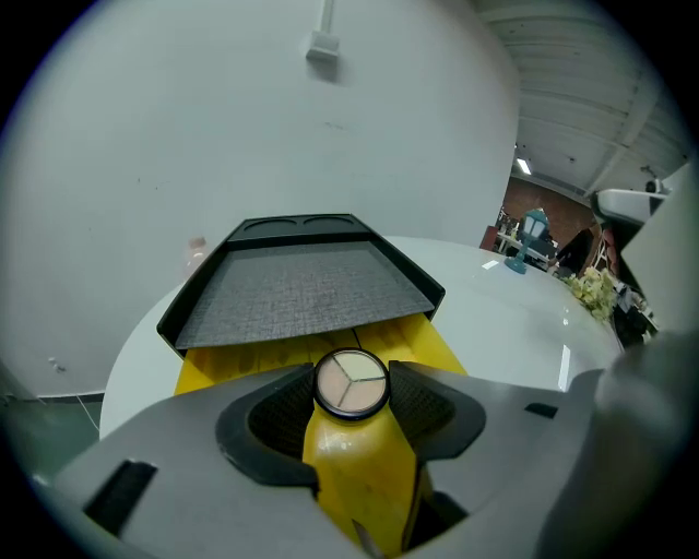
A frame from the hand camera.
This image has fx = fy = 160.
1. Is the point at x=461, y=168 in excess of 1.5 metres from the lens? Return JSON.
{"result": false}
2. Let me know the depth of the point at x=418, y=342. (Unit: metres) Return JSON.
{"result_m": 0.139}
3. In this photo, does the point at x=471, y=251 lie less than 0.6 metres from the point the shot was taken from? Return JSON.
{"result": true}
4. Can you estimate how far the point at x=406, y=264 is from the point at x=418, y=342 (metres)? Return JSON.
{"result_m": 0.076}
5. For the log: distance between the point at x=461, y=168 and the point at x=304, y=418 (metres)? Return JSON.
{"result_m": 1.200}
6. Depth reading at the point at x=304, y=418 (metres)? Return JSON.
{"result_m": 0.087}
